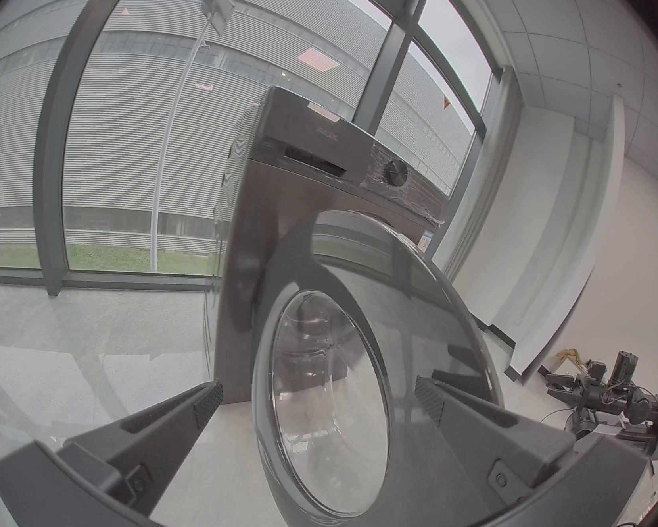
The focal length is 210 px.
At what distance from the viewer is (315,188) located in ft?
1.176

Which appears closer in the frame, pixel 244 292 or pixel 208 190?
pixel 244 292

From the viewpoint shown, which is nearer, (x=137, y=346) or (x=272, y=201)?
(x=272, y=201)

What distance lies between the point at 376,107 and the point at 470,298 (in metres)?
2.362

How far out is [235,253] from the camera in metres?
0.341

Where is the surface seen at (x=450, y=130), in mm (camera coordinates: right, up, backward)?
(1094, 1196, -1529)

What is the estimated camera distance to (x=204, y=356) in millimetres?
668

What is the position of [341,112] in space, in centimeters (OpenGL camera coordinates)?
(8.3, 85.8, -103.1)

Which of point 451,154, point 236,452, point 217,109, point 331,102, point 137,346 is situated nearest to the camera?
point 236,452

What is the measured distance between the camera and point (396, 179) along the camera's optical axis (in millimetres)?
423

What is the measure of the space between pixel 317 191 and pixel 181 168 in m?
0.824

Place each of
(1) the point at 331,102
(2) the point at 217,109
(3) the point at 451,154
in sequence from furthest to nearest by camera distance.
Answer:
(3) the point at 451,154 → (1) the point at 331,102 → (2) the point at 217,109

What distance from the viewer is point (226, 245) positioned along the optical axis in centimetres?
33.2

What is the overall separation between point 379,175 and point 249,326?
1.409ft

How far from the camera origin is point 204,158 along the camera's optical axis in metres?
0.804

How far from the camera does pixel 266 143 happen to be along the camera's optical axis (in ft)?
0.914

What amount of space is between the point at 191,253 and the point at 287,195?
0.920 metres

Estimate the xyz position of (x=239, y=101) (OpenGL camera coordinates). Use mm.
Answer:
(-391, 750, -758)

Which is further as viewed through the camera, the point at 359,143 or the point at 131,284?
the point at 131,284

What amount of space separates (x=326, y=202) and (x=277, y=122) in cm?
16.4

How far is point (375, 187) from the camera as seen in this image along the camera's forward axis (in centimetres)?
41.3

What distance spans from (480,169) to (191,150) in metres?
2.366

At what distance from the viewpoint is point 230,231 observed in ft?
1.054
